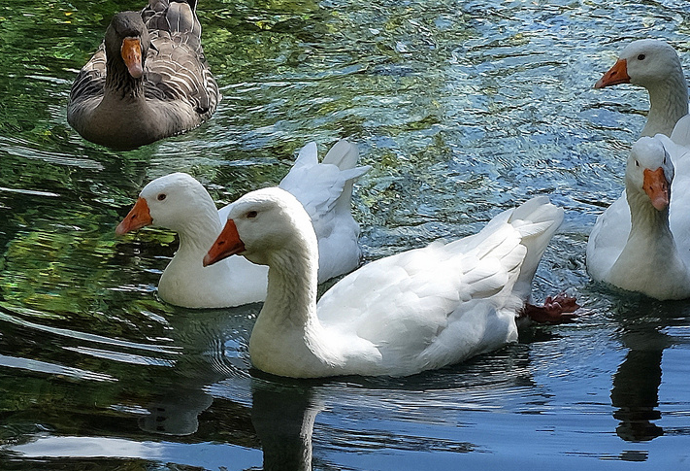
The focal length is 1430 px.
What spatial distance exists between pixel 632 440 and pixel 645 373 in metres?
0.57

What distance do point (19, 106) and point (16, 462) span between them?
374cm

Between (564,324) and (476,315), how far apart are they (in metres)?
0.64

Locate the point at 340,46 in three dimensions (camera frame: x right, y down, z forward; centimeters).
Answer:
(-3, -127, 964)

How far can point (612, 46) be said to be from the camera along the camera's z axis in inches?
384

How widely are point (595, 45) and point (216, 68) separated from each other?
8.38ft

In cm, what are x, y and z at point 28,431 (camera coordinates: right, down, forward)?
(-125, 78, 565)

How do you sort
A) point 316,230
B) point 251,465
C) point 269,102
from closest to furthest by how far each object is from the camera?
point 251,465, point 316,230, point 269,102

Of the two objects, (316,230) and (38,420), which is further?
(316,230)

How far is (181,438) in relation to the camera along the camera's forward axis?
228 inches

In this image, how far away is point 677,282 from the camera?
6953 mm

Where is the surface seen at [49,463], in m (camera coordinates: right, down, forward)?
(-1.14, 0.88, 5.50)

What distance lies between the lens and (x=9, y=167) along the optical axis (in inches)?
311

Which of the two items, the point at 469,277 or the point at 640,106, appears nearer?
the point at 469,277

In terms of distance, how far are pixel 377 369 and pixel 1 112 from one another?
11.3 ft

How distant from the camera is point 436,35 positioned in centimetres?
986

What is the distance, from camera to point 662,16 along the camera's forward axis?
1022cm

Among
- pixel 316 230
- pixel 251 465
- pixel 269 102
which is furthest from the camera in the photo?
pixel 269 102

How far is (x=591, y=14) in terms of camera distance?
10.2m

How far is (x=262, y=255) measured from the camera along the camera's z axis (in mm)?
6243

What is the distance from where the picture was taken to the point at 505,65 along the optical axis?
9.44 m

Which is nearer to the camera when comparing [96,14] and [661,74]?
[661,74]

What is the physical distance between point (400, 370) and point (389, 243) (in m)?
1.33
